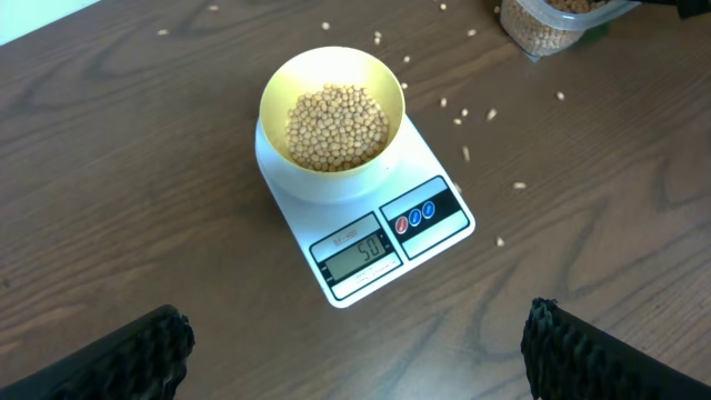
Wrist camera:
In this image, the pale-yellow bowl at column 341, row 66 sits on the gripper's left.
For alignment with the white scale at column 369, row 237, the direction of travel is right.
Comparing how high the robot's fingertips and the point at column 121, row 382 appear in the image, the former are higher.
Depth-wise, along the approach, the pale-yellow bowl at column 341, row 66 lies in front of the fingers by 27.7 centimetres.
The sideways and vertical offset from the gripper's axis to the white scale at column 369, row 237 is 1.0 centimetres right and 10.1 centimetres down.
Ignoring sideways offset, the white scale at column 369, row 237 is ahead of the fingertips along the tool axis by 20.8 centimetres.
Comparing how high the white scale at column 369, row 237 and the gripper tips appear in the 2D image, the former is higher.
